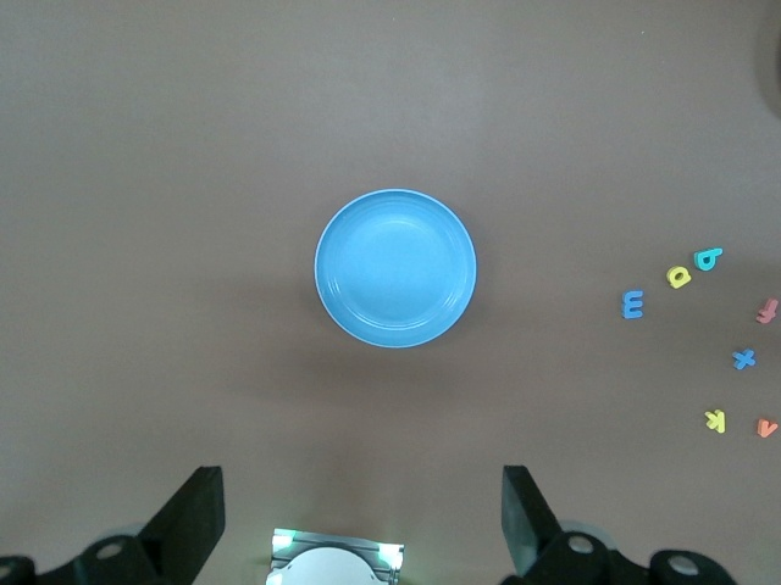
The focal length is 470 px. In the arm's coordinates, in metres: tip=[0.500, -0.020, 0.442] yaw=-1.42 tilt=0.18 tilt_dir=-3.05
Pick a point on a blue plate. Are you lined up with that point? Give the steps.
Blue plate: at (394, 258)
Where the gripper would land: (389, 253)
Error right in the picture ≈ 0.007 m
Error up in the picture ≈ -0.007 m
Picture right, in the arm's axes = (cos(yaw), sin(yaw)) = (cos(-1.42), sin(-1.42)) = (0.150, -0.989)
Picture up, in the arm's axes = (-sin(yaw), cos(yaw)) = (0.989, 0.150)
Move = error right × picture right + error up × picture up = 0.007 × (0.150, -0.989) + (-0.007) × (0.989, 0.150) = (-0.006, -0.008) m
Goal = tip + move = (0.500, -0.020) + (-0.006, -0.008) = (0.494, -0.028) m
Length of the move = √((-0.006)² + (-0.008)²) = 0.010 m
Lined up (within 0.02 m)? 0.010 < 0.02, so yes
